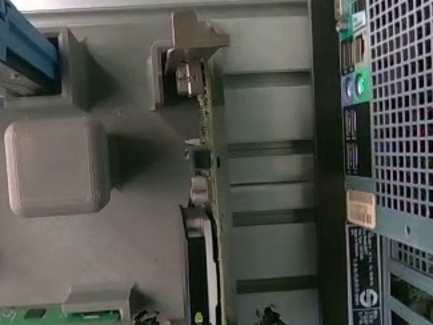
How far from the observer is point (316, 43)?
0.946 feet

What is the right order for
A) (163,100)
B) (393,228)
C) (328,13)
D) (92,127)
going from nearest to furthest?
1. (92,127)
2. (393,228)
3. (163,100)
4. (328,13)

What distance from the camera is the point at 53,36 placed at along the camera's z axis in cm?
25.1

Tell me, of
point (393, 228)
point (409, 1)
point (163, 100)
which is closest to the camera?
point (409, 1)

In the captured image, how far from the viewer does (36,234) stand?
0.944 ft

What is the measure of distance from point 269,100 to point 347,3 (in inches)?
2.60

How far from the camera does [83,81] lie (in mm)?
278

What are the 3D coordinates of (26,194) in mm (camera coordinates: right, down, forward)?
(-56, 9, 152)

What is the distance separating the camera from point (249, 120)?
0.30 metres

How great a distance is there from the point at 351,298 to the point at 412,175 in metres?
0.11

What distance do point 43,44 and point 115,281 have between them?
137 millimetres

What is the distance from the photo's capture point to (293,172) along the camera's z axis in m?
0.31

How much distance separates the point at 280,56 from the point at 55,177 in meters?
0.19

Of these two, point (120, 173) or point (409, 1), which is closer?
point (409, 1)

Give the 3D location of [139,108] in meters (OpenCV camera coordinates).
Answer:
(-0.044, -0.030, 0.295)

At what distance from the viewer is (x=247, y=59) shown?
30.4 cm

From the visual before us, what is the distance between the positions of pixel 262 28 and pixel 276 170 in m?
0.08

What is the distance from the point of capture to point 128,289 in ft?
0.95

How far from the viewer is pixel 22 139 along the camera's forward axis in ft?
0.50

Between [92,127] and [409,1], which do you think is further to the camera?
[409,1]

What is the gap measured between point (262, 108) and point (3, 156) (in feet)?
0.49

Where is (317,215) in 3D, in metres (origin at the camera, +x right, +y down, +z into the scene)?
(0.056, 0.029, 0.296)

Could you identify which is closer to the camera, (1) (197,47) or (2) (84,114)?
(1) (197,47)
